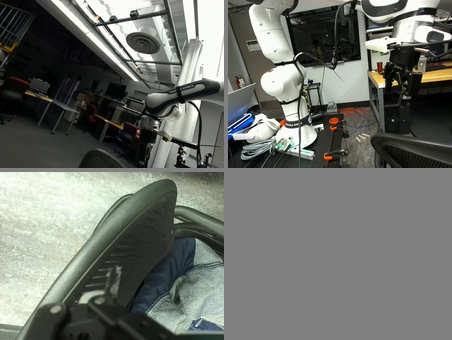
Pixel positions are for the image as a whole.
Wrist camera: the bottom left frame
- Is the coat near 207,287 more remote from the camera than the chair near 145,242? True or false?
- true
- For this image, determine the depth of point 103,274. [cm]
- 29 cm
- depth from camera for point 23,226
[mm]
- 1265 mm
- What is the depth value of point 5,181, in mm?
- 1228 mm
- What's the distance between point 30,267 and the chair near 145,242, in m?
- 1.05 m
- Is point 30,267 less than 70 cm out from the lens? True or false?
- false
